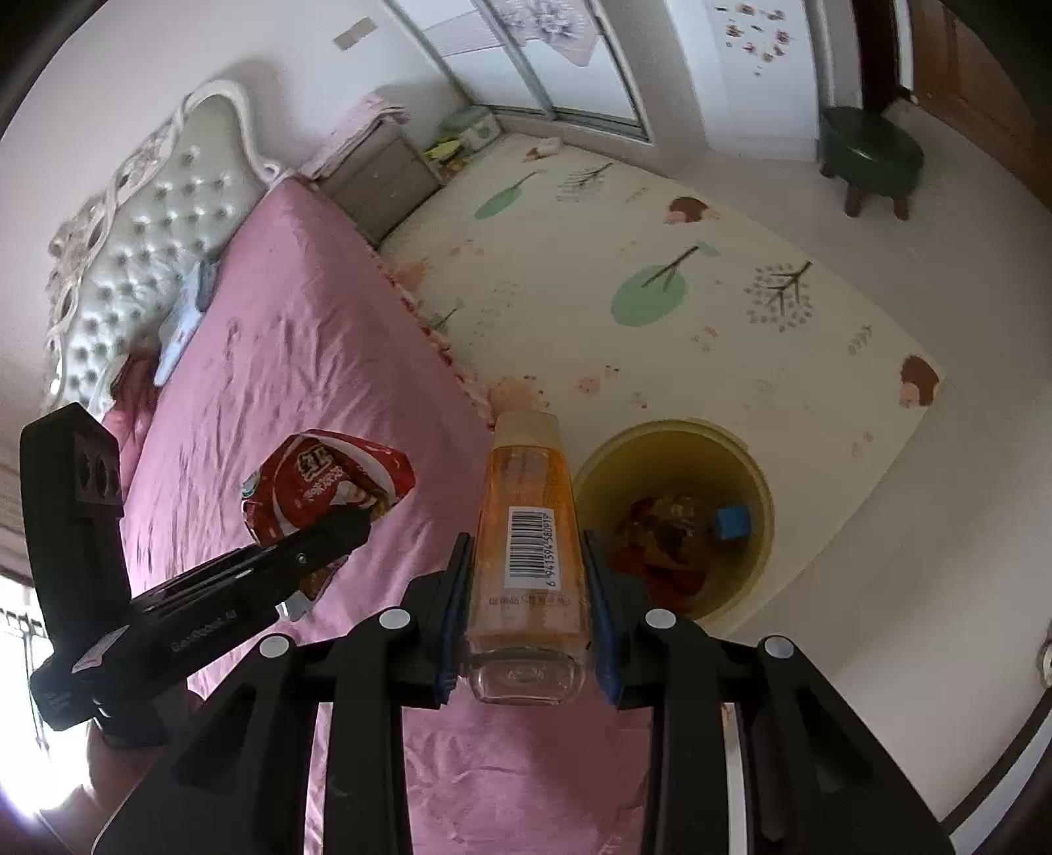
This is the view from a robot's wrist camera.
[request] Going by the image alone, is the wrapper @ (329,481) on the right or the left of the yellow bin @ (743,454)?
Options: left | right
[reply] left
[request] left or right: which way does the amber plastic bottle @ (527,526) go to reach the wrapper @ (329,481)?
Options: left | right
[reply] left
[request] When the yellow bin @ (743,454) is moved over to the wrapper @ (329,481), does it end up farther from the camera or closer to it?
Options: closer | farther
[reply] closer
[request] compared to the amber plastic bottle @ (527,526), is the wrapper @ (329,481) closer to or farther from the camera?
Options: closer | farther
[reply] farther
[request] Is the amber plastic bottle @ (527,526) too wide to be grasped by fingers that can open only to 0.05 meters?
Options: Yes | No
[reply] No
